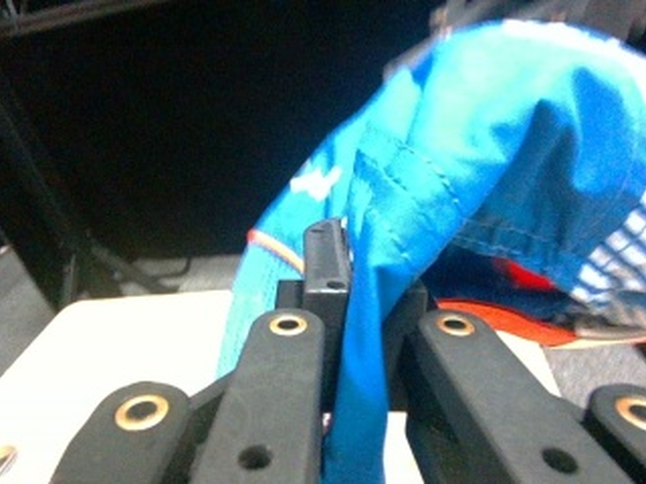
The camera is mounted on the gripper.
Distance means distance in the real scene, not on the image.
the spot at pixel 459,359 / the spot at pixel 144,180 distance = 154cm
estimated 3D distance, the spot at pixel 398,275 to the spot at pixel 160,366 = 47cm
the spot at pixel 550,113 / the spot at pixel 176,47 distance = 131cm
the spot at pixel 176,47 range from camera = 120cm
the spot at pixel 459,359 z-depth = 7cm
the spot at pixel 160,366-the spot at pixel 550,113 closer to camera = the spot at pixel 550,113
the spot at pixel 398,275 z-depth = 8cm
the spot at pixel 13,444 observed depth = 42cm
